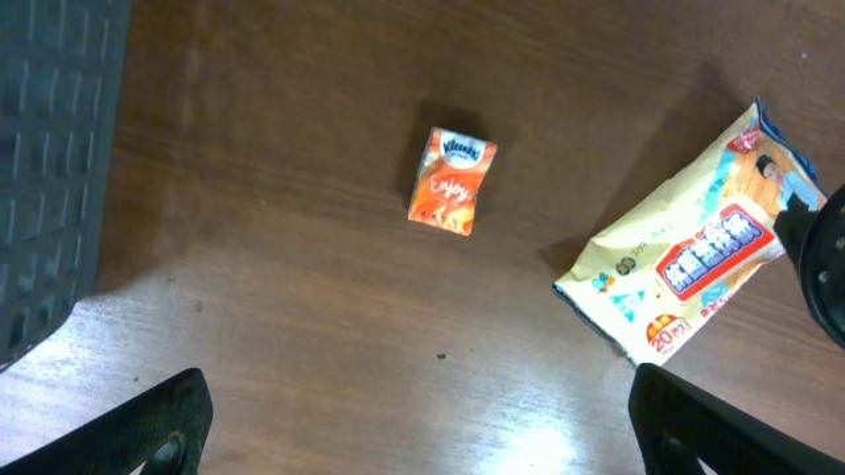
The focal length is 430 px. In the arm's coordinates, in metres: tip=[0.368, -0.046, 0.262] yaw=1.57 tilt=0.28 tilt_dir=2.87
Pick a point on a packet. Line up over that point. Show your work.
Packet: pixel (664, 265)
Where the gripper would land: (398, 218)
Gap right in the picture ≈ 0.221 m
Gap up in the picture ≈ -0.035 m
Picture right, in the arm's axes = (cos(yaw), sin(yaw)) = (cos(1.57), sin(1.57)) = (0.001, 1.000)
Picture up, in the arm's axes = (-sin(yaw), cos(yaw)) = (-1.000, 0.001)
Move = gap right · picture right + gap up · picture up = 0.221 · (0.001, 1.000) + (-0.035) · (-1.000, 0.001) = (0.035, 0.221) m
Goal = tip + move = (0.368, -0.046) + (0.035, 0.221) = (0.403, 0.175) m
Distance to move = √(0.035² + 0.221²) = 0.224 m
Lined up already (within 0.02 m)? 0.224 ≥ 0.02, so no
